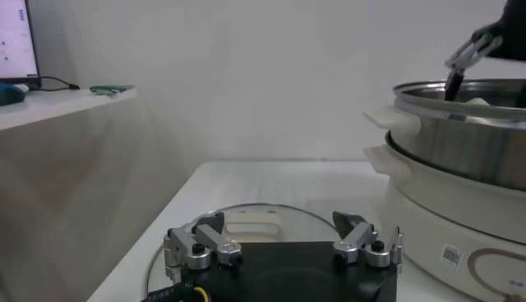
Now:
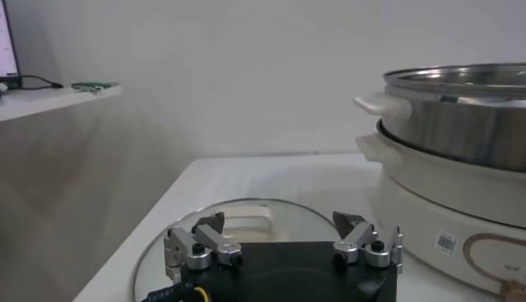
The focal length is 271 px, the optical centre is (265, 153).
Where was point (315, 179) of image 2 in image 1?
[322, 186]
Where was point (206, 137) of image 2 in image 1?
[216, 141]
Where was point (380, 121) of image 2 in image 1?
[389, 133]
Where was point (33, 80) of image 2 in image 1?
[51, 81]
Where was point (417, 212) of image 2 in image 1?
[423, 225]
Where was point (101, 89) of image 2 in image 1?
[117, 92]
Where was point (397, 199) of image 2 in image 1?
[404, 210]
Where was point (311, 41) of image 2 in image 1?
[322, 50]
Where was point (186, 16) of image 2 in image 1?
[200, 23]
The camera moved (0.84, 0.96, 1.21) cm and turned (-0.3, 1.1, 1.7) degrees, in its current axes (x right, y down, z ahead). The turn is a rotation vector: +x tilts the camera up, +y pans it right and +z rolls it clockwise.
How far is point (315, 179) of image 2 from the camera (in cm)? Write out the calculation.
In image 1: (322, 186)
Lens distortion: small
With the camera's turn undone = (322, 186) rotated by (0.3, -1.1, -1.7) degrees = (317, 183)
Parallax in y = 183 - 179 = 4 px, too small to triangulate
Estimated depth ~ 57.5 cm
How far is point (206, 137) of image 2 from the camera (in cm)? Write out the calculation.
In image 1: (216, 141)
Lens distortion: small
With the camera's turn undone = (216, 141) rotated by (0.3, -1.1, -1.7) degrees = (210, 141)
Parallax in x = 210 - 206 = 4 px, too small to triangulate
Estimated depth ~ 72.1 cm
